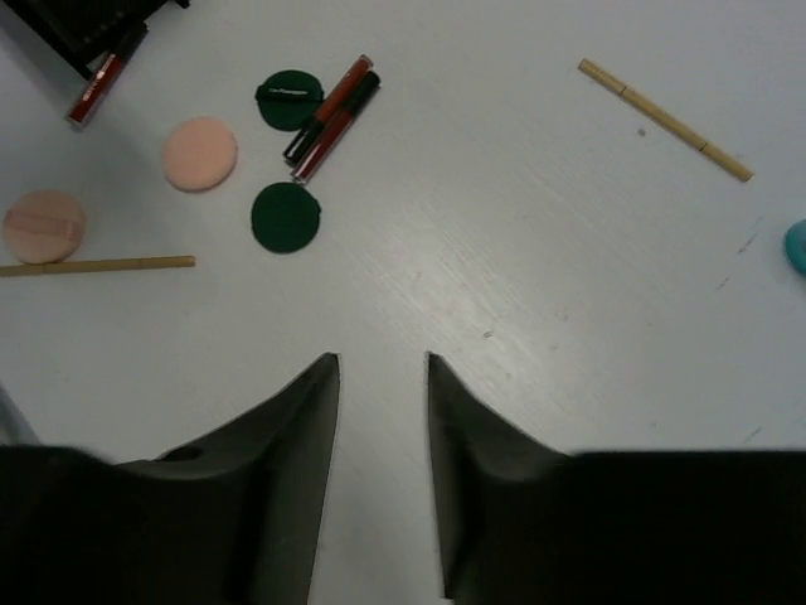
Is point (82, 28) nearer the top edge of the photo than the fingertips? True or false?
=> True.
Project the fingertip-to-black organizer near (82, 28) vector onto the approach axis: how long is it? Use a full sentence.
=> Ignoring sideways offset, the black organizer near (82, 28) is ahead of the fingertips along the tool axis by 32.7 centimeters.
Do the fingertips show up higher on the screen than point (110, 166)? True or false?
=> False.
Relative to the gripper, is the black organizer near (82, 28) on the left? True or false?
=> True
